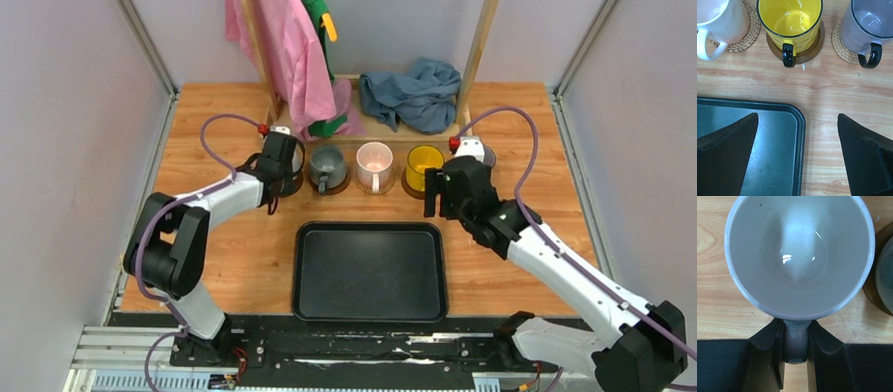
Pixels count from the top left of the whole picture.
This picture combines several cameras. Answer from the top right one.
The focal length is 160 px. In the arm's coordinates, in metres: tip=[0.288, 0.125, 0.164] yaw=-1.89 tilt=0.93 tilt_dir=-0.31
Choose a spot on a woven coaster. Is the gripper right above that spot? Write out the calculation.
Woven coaster: at (752, 28)
Where the gripper would land: (800, 113)
Error right in the picture ≈ -0.093 m
Error up in the picture ≈ 0.158 m
Picture right, in the arm's axes = (cos(yaw), sin(yaw)) = (cos(-1.89), sin(-1.89)) = (-0.314, -0.949)
Picture up, in the arm's axes = (-sin(yaw), cos(yaw)) = (0.949, -0.314)
Move = error right × picture right + error up × picture up = -0.093 × (-0.314, -0.949) + 0.158 × (0.949, -0.314) = (0.179, 0.039) m
Goal = tip + move = (0.288, 0.125) + (0.179, 0.039) = (0.467, 0.164) m
Distance to move = √(0.179² + 0.039²) = 0.183 m
Lined up (within 0.02 m)? 0.183 ≥ 0.02, so no
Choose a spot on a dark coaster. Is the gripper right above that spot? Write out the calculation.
Dark coaster: at (813, 45)
Where the gripper would land: (800, 113)
Error right in the picture ≈ 0.022 m
Error up in the picture ≈ 0.122 m
Picture right, in the arm's axes = (cos(yaw), sin(yaw)) = (cos(-1.89), sin(-1.89)) = (-0.314, -0.949)
Picture up, in the arm's axes = (-sin(yaw), cos(yaw)) = (0.949, -0.314)
Move = error right × picture right + error up × picture up = 0.022 × (-0.314, -0.949) + 0.122 × (0.949, -0.314) = (0.109, -0.059) m
Goal = tip + move = (0.288, 0.125) + (0.109, -0.059) = (0.397, 0.066) m
Distance to move = √(0.109² + (-0.059)²) = 0.124 m
Lined up (within 0.02 m)? 0.124 ≥ 0.02, so no
